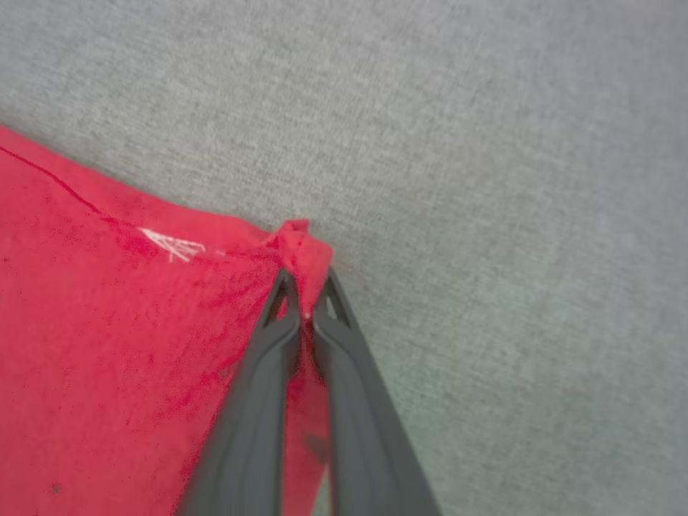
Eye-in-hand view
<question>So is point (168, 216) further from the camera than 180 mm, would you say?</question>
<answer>Nope</answer>
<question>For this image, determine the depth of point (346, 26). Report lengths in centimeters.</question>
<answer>12.1 cm</answer>
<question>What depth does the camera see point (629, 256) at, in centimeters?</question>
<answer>13.0 cm</answer>
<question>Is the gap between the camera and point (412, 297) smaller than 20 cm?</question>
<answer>Yep</answer>
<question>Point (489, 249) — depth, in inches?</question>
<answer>4.8 in</answer>
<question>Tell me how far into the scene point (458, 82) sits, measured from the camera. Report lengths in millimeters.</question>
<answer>126 mm</answer>
